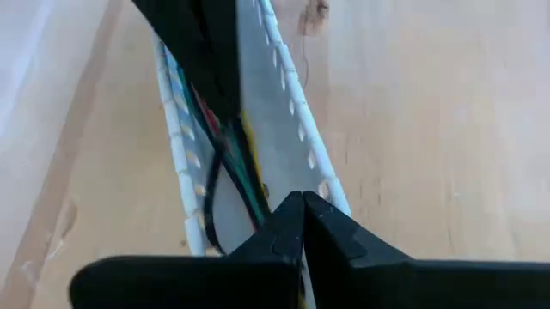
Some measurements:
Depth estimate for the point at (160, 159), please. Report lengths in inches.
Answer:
Around 5.8 in
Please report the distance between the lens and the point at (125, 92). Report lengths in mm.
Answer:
Around 161 mm
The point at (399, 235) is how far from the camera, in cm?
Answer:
Around 13.4 cm
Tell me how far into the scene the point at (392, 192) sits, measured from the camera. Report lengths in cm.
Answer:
Around 14.1 cm
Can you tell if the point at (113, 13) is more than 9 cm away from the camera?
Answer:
Yep
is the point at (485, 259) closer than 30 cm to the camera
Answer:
Yep
